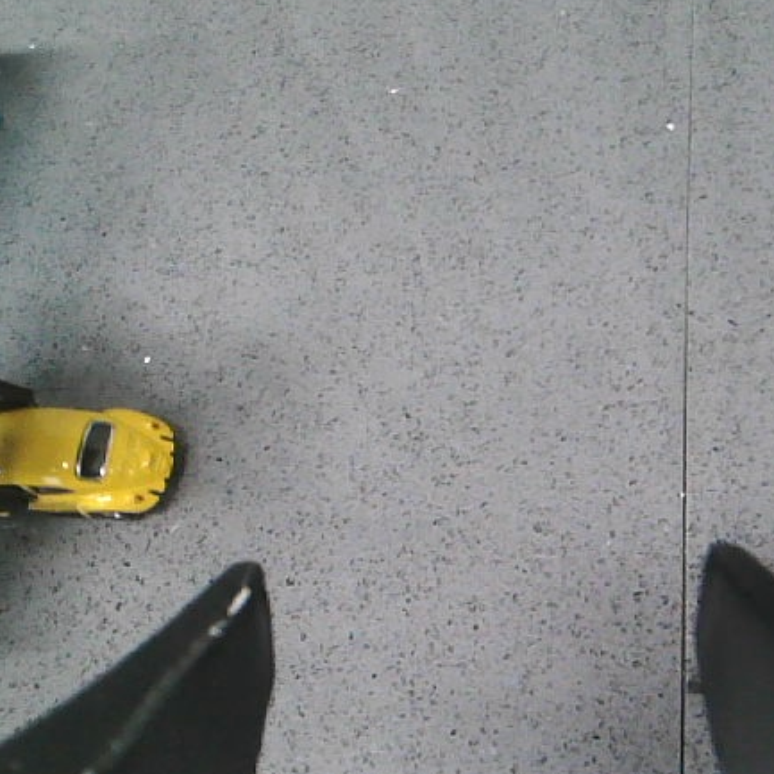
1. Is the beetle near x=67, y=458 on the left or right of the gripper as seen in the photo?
left
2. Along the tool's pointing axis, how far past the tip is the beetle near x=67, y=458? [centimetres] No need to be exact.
23
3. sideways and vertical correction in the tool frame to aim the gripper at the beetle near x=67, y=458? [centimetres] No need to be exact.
18 left and 9 down
